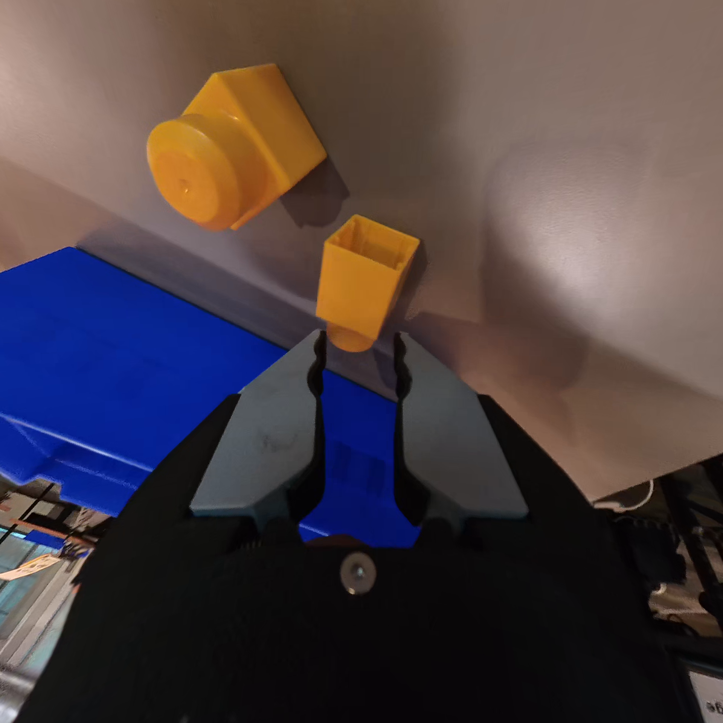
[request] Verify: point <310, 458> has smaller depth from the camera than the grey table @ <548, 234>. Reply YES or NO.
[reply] YES
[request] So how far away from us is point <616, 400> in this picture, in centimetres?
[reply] 18.0 centimetres
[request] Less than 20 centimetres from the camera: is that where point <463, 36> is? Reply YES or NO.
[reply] YES
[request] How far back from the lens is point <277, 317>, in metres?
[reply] 0.193 metres
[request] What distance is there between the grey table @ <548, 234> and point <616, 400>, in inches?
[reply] 4.7 inches
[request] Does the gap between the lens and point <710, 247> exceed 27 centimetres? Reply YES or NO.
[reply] NO
